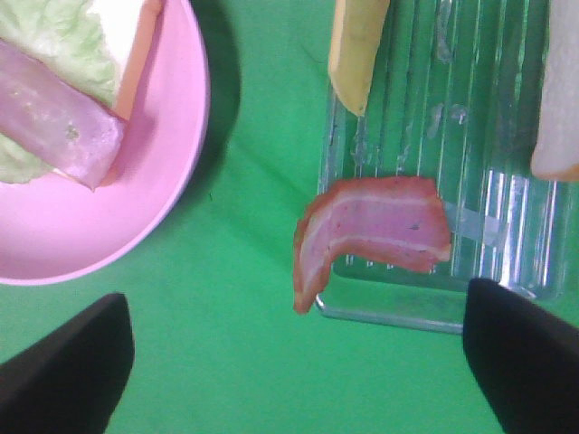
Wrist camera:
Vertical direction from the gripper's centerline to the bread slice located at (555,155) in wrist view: up
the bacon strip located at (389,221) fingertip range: 132 mm
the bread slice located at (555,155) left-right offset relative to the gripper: 122 mm right
